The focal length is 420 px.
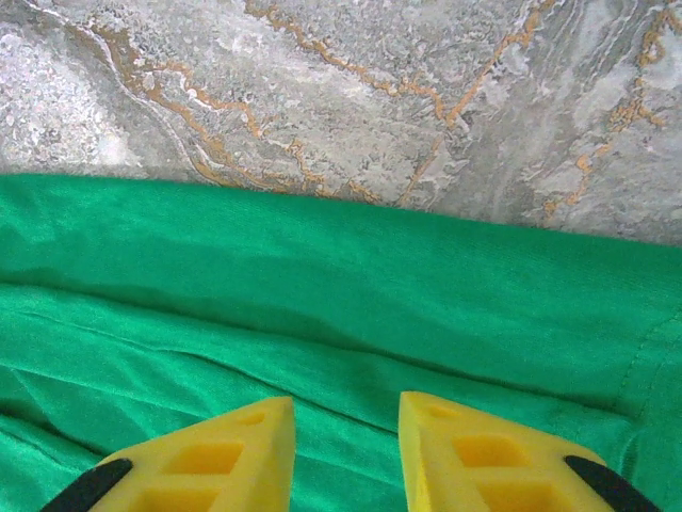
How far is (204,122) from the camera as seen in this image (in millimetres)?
135

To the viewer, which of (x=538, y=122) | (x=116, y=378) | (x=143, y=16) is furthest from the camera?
(x=116, y=378)

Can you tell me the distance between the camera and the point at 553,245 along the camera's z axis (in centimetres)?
11.0

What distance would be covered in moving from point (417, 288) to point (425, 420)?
0.169ft

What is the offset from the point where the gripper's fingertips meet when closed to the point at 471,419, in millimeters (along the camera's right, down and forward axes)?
(23, -5, -17)

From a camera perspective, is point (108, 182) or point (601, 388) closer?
point (601, 388)

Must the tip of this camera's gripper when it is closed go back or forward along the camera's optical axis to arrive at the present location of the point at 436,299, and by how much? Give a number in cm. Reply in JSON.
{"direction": "forward", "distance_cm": 2.8}

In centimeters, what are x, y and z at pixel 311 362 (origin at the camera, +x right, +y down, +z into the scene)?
(-1.0, 3.3, 13.0)

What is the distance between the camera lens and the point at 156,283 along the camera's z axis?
0.147m

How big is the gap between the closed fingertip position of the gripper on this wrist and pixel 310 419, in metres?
0.045

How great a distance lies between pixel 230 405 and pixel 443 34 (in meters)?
0.131

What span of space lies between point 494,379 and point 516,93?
0.080 m

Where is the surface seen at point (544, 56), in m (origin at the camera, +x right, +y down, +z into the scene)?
(0.052, -0.052, 0.106)

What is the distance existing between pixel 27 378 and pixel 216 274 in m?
0.104

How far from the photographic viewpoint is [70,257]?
0.508 feet

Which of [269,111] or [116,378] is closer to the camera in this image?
[269,111]

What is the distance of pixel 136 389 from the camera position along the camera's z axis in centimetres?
15.3

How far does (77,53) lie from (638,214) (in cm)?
18.3

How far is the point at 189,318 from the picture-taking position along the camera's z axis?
0.469ft

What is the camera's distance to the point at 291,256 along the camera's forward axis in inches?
5.22

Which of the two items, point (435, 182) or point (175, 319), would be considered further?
point (175, 319)

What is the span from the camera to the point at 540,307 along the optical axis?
113 millimetres

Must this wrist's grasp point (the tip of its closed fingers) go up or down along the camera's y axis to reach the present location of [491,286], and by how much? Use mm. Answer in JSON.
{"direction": "up", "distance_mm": 27}

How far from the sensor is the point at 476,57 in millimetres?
111

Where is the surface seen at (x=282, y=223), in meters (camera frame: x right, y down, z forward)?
(-0.019, -0.010, 0.130)

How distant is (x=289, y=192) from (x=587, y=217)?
86 millimetres

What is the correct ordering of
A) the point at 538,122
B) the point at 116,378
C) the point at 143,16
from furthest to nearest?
1. the point at 116,378
2. the point at 143,16
3. the point at 538,122
